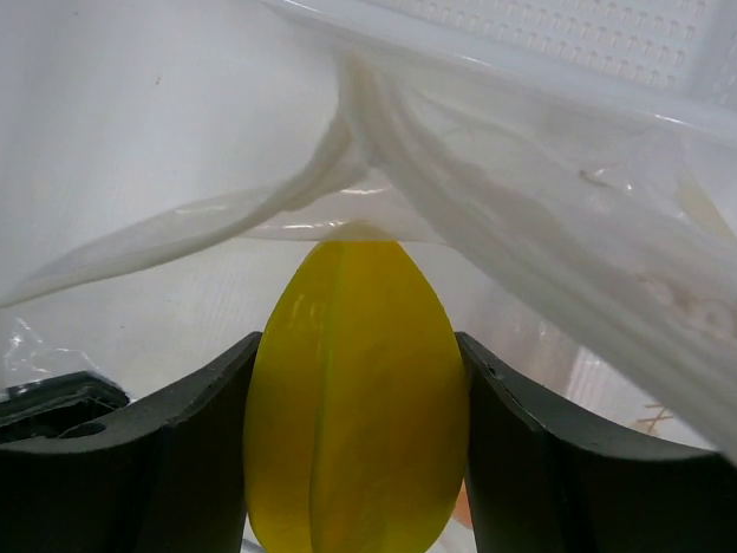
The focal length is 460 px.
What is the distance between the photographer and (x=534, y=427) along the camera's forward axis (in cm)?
7.6

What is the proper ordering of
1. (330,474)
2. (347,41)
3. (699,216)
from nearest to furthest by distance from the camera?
1. (330,474)
2. (699,216)
3. (347,41)

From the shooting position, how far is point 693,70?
272 millimetres

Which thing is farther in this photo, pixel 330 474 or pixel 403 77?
pixel 403 77

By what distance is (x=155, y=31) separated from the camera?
33.0 centimetres

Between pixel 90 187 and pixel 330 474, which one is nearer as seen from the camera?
pixel 330 474

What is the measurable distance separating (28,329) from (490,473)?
36.9 centimetres

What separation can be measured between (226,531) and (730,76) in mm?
344

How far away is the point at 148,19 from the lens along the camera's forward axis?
0.331 metres

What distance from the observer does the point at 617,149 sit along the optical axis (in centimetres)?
28.0

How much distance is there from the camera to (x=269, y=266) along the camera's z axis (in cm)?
31.2

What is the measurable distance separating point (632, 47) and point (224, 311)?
0.308 metres

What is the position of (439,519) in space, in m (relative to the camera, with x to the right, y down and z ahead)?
(0.017, 0.059, 0.112)

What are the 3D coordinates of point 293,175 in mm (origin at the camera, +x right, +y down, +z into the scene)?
(-50, -68, 312)

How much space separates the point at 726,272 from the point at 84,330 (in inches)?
16.68

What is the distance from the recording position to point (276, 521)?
0.105 meters

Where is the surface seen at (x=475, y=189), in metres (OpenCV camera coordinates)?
(0.067, -0.055, 0.291)

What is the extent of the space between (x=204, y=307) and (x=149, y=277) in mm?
48

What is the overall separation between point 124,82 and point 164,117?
43mm

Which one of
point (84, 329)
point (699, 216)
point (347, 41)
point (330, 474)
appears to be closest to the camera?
point (330, 474)

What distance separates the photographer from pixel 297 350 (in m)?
0.108

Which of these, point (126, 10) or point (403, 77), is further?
point (126, 10)

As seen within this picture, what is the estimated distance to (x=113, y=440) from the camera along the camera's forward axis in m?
0.065
